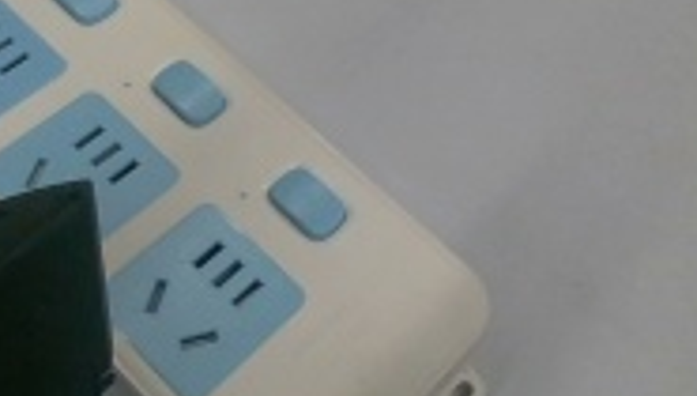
Is the spot at pixel (x=638, y=54) farther from the camera than the strip at (x=171, y=231), or is it the other way around?

the spot at pixel (x=638, y=54)

Let me know the depth of the spot at pixel (x=664, y=28). Measure in cm.

approximately 26.4 cm

For this image, determine the depth of the spot at pixel (x=604, y=269). Measure in cm.

approximately 22.7 cm

